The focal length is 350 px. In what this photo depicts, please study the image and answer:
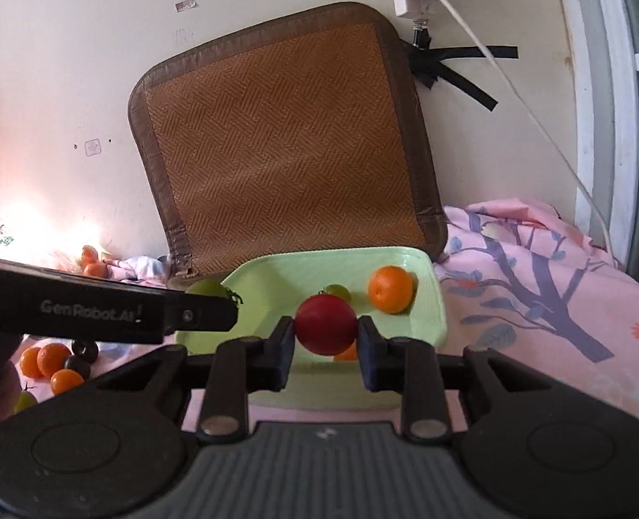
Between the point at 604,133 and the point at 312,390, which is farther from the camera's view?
the point at 604,133

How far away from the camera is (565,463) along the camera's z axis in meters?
0.041

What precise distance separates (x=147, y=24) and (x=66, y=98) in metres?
0.186

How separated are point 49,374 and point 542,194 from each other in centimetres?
64.1

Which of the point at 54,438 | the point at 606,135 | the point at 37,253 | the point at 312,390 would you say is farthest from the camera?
the point at 37,253

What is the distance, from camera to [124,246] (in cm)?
51.4

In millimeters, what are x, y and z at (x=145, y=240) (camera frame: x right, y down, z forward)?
(-272, -27, 507)

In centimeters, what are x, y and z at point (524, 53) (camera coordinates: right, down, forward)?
(28.6, -28.4, 36.8)

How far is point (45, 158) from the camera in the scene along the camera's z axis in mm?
459

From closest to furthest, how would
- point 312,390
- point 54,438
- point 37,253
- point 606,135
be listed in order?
point 54,438, point 312,390, point 606,135, point 37,253

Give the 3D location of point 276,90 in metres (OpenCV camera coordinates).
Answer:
(-0.053, -0.208, 0.397)

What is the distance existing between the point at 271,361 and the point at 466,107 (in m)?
0.439

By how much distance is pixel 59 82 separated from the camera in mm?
408

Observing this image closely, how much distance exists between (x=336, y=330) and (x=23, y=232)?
70.7cm

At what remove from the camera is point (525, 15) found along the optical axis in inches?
13.57

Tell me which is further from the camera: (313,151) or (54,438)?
(313,151)

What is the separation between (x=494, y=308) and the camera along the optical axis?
0.909 ft

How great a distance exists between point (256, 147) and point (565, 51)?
0.476 meters

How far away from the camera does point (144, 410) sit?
58 millimetres

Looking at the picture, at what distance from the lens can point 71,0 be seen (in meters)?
0.348

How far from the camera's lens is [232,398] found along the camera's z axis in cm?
6.8

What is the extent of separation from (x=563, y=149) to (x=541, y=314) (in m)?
0.314

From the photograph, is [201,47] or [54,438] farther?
[201,47]
